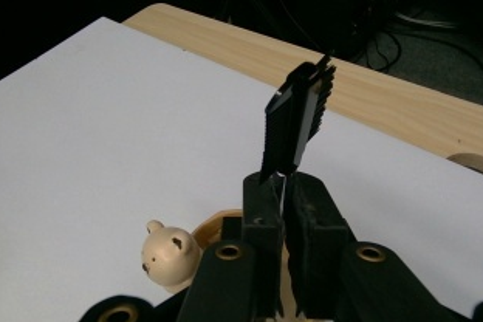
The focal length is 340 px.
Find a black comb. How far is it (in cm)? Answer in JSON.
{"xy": [294, 109], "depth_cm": 8.5}
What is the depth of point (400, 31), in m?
1.51
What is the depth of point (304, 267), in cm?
7.7
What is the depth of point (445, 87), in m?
1.26
